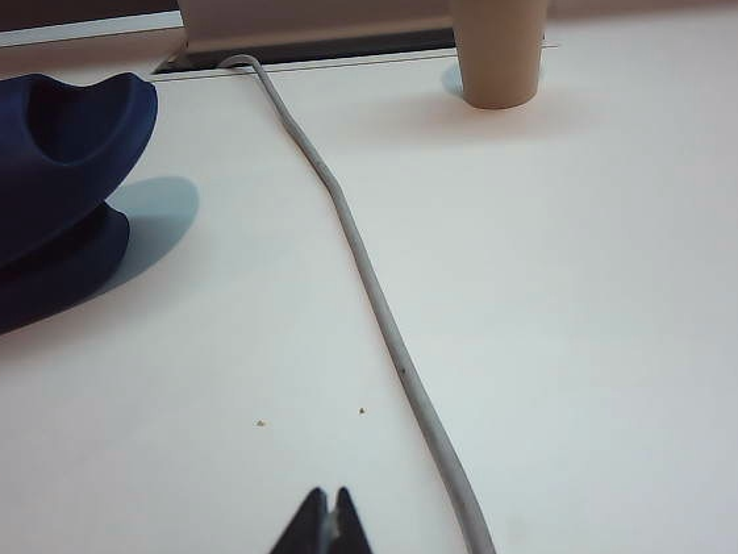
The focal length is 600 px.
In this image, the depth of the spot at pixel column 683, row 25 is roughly 48.1 cm.
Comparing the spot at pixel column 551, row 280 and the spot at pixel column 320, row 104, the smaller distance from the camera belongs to the spot at pixel column 551, row 280.
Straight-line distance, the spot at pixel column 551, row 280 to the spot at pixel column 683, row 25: 33.3 cm.
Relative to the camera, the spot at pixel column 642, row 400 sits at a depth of 22.6 cm.
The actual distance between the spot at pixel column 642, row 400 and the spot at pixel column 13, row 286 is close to 29.9 cm.
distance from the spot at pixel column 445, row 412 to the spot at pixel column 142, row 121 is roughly 21.3 cm
